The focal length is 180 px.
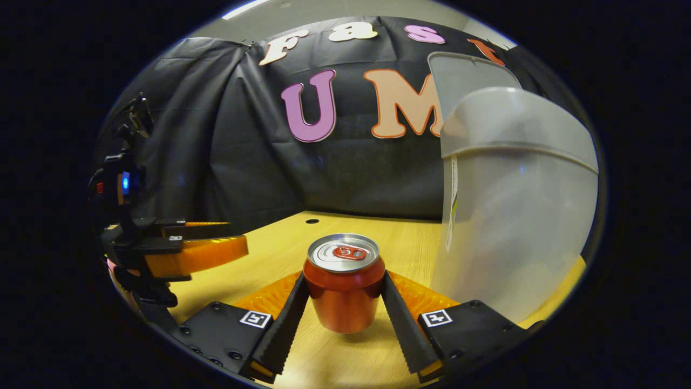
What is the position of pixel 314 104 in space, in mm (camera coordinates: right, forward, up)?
(-114, 535, 396)

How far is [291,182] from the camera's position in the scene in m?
0.752

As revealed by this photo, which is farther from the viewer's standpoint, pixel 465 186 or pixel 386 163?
pixel 386 163

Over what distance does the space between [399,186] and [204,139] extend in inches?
33.05

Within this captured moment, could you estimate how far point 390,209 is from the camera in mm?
636

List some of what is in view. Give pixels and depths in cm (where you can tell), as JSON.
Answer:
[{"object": "grey bin", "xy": [513, 205]}, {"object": "bench", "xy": [259, 254], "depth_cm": 39.1}, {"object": "pop can", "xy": [344, 283], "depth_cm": 9.9}]

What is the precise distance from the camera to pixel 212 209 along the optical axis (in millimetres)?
593

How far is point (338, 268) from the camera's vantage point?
0.334ft

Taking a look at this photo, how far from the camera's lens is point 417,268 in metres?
0.312

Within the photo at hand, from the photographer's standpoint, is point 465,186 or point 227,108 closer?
point 465,186

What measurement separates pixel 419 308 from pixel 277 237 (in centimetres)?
52.3

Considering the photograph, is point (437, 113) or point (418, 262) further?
point (437, 113)

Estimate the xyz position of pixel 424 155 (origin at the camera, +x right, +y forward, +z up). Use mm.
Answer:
(265, 522, 166)

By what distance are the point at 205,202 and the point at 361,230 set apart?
667mm

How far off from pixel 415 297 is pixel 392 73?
0.667 metres

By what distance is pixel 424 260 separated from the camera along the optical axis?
339 mm

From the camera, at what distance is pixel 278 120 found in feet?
2.049

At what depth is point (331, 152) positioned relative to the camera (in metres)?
0.620
